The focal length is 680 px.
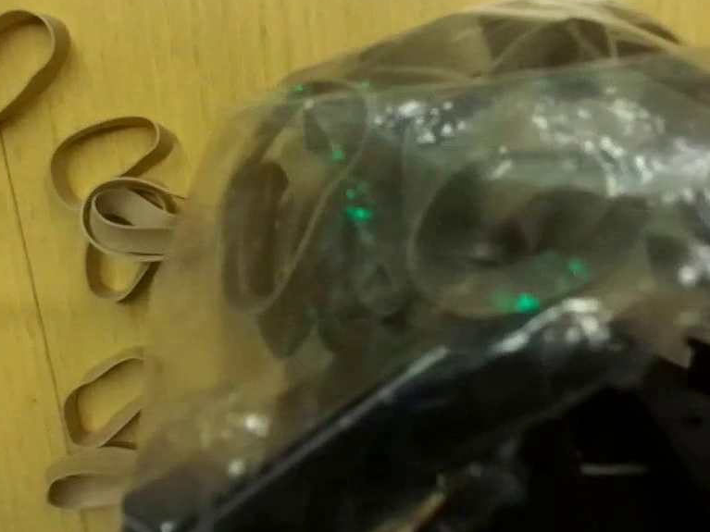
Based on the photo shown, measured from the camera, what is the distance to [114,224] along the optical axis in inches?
11.31

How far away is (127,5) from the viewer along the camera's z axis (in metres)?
0.262

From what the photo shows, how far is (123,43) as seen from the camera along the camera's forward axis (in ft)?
0.874

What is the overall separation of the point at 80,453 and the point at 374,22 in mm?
230

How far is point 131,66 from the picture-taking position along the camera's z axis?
26.9cm

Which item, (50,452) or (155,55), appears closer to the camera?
(155,55)

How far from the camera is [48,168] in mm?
279

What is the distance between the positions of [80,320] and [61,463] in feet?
0.234

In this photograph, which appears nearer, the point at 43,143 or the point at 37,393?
the point at 43,143

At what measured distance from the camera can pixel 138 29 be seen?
10.42 inches

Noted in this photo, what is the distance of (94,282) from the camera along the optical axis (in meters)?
0.297

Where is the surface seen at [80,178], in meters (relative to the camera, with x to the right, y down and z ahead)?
(-0.111, -0.036, 0.284)

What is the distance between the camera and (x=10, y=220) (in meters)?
0.290

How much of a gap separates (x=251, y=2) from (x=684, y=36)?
0.171 m

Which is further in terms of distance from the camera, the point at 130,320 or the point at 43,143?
the point at 130,320

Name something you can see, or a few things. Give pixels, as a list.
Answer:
- plastic bag (602, 136)

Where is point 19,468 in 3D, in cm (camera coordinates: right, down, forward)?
(-15.3, 9.3, 32.8)

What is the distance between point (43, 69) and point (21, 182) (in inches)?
1.89
